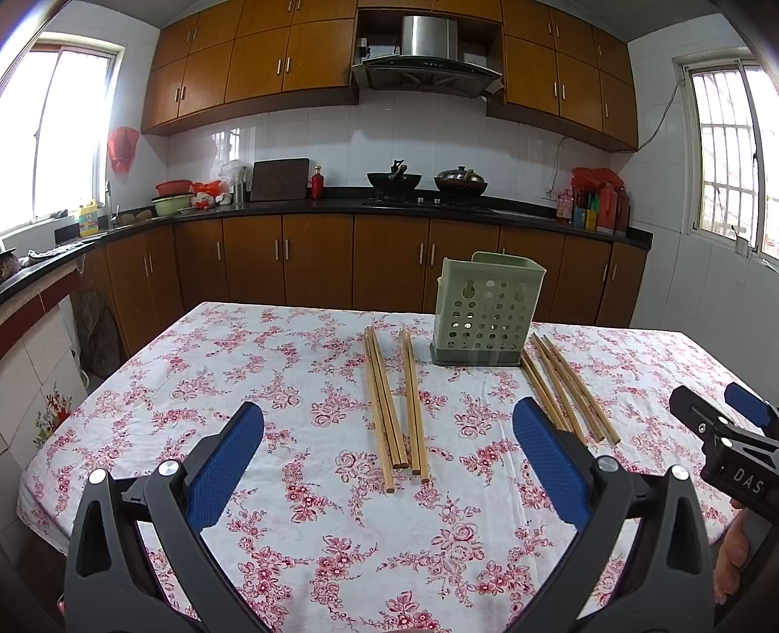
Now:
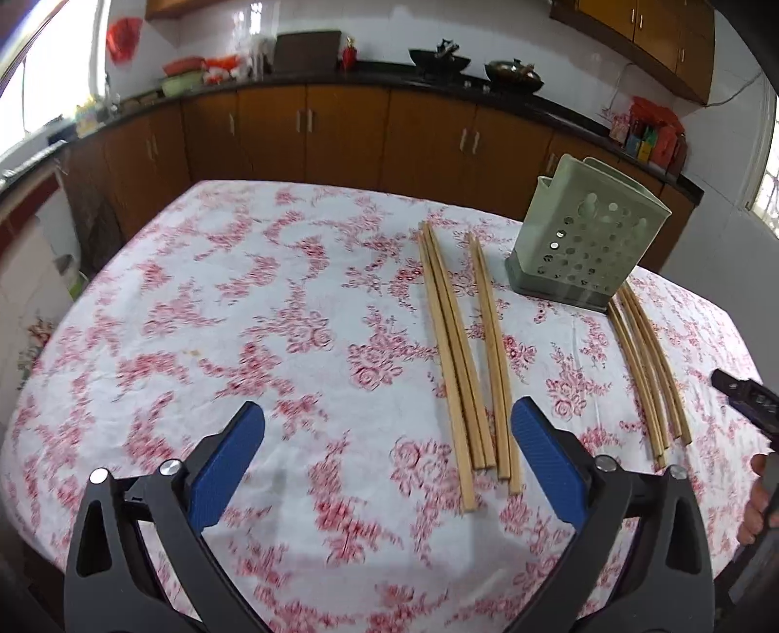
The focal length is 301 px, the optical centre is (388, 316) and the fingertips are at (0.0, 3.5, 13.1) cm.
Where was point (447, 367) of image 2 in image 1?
[376, 412]
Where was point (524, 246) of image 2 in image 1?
[436, 330]
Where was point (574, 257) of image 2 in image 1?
[473, 329]
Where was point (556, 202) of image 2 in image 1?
[445, 293]
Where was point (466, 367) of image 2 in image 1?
[388, 411]
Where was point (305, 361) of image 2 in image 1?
[283, 413]
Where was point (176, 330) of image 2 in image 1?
[196, 397]
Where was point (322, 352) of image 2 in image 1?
[294, 408]
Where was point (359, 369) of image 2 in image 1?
[317, 416]
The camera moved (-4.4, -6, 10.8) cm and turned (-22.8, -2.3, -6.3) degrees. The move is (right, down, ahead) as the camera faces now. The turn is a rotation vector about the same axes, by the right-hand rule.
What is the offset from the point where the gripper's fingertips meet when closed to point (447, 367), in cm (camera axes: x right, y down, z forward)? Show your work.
Same point in image 1: (376, 412)
Lens distortion: small
Without the rotation = (376, 412) rotated by (22.8, 2.3, 6.3) degrees = (385, 288)
Disparity in y = 288 - 367 = -79 px
Pixels from centre = 288 - 316 = -28 px
Depth = (focal length * move down - pixels from centre * move ahead) / disparity = (301 * (-6) - (-28) * 10.8) / (-79) = (-1806 - (-302.4)) / (-79) = -1503.6 / (-79) = 19.0 cm
Right of the camera = (x - centre x) * depth / focal length = (447 - 388) * 19.0 / 301 = 3.7 cm
Down from the camera = (y - centre y) * depth / focal length = (367 - 316) * 19.0 / 301 = 3.2 cm
From the fingertips = (right, down, depth) - fingertips = (3.7, 3.2, 19.0) - (0.0, 3.5, 13.1) = (3.7, -0.3, 5.9) cm
Would closing now pinch that exact spot? no
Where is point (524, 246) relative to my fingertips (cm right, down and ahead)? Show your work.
Same point in image 1: (436, 330)
Lens distortion: too large to triangulate
Depth by eye: about 25.9 cm
Right of the camera: about 12.8 cm
Down from the camera: about -6.6 cm
From the fingertips = (right, down, depth) - fingertips = (12.8, -6.6, 25.9) - (0.0, 3.5, 13.1) = (12.8, -10.1, 12.8) cm
Would closing now pinch that exact spot? no
